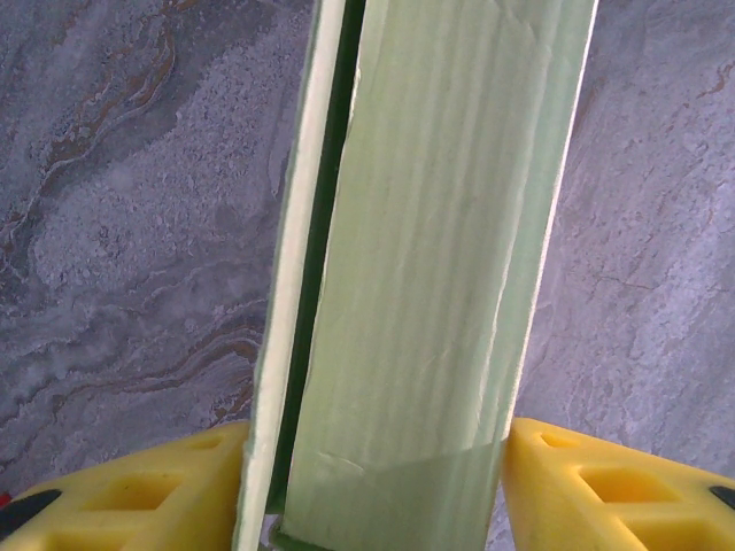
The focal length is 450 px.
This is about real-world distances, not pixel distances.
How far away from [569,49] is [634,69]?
119 millimetres

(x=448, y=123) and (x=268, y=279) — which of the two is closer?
(x=448, y=123)

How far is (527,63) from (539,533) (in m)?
0.076

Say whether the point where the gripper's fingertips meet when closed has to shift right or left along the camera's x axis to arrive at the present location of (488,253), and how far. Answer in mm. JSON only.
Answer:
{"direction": "right", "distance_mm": 18}

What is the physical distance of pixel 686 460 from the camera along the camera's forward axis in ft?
0.549

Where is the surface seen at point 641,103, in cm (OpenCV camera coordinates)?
(9.8, -6.3, 16.3)

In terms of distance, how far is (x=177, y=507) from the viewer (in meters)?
0.060

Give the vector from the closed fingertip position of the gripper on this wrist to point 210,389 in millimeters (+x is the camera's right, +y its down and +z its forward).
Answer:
(-74, 16, 108)

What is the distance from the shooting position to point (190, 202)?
0.648ft

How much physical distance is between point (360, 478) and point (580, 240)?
132 millimetres

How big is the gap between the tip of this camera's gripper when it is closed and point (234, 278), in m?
0.124

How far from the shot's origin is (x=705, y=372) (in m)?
0.165

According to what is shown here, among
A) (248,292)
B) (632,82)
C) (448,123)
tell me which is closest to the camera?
(448,123)

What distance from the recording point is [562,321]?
0.173 m

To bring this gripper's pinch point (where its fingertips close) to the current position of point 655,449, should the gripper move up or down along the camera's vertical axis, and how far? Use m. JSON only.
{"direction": "down", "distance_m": 0.031}

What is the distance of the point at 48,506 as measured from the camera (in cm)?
6.0

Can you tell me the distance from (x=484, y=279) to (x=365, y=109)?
1.36 inches

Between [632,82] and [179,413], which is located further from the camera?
[179,413]

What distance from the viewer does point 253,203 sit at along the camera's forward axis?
19.2cm

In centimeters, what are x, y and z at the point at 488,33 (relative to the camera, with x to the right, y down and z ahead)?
(1.9, -3.9, 7.2)

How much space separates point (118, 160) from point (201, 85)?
0.052 meters

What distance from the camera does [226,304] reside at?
0.197 m

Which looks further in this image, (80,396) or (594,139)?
(80,396)

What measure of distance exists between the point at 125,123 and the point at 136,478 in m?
0.181

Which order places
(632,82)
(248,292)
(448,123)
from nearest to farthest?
(448,123)
(632,82)
(248,292)

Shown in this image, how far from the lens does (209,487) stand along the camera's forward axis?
6.7 centimetres

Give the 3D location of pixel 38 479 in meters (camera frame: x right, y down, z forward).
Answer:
(-0.165, 0.100, 0.220)
